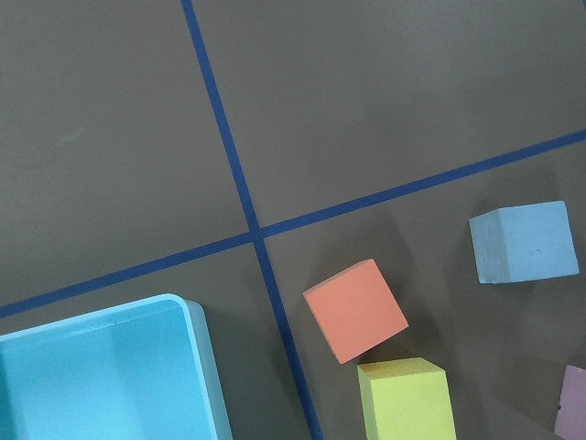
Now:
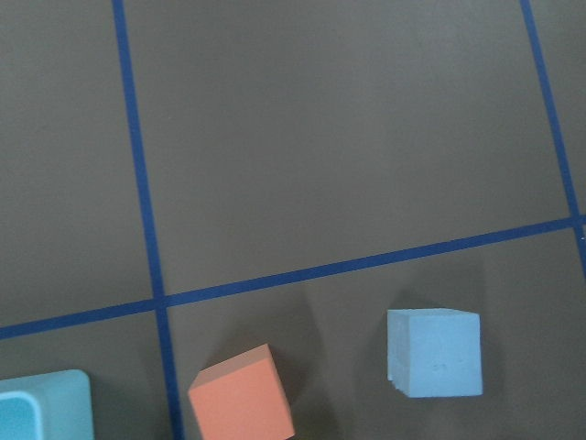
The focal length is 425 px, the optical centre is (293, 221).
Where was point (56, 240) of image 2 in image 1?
[155, 188]
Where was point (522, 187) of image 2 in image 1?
[578, 93]
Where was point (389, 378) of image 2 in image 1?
[481, 280]
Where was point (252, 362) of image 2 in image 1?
[358, 264]
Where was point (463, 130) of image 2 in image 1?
[515, 47]
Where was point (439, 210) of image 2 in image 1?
[503, 122]
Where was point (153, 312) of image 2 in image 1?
[251, 244]
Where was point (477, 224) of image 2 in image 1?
[541, 131]
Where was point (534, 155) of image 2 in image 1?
out of view
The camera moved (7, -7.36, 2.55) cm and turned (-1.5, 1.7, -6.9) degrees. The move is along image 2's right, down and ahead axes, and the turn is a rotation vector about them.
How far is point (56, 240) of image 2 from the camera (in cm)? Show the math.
Match in image 1: (155, 188)
Lens distortion: small
Without the rotation = (155, 188) rotated by (1.5, -1.7, 6.9) degrees = (146, 159)
Shift in x = 146 - 56 = 90 px
Pixels from centre = 146 - 293 = -147 px
Depth = (focal length · move right - pixels from centre · move ahead) / shift = (425 · 7 - (-147) · 2.55) / 90 = (2975 - (-374.85)) / 90 = 3349.85 / 90 = 37.2 cm
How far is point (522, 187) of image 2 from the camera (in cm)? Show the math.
Match in image 1: (578, 93)
Lens distortion: small
Without the rotation = (578, 93) rotated by (1.5, -1.7, 6.9) degrees = (576, 118)
Shift in y = 118 - 187 = -69 px
Pixels from centre = 118 - 221 = -103 px
Depth = (focal length · move down - pixels from centre · move ahead) / shift = (425 · (-7.36) - (-103) · 2.55) / (-69) = (-3128 - (-262.65)) / (-69) = -2865.35 / (-69) = 41.5 cm
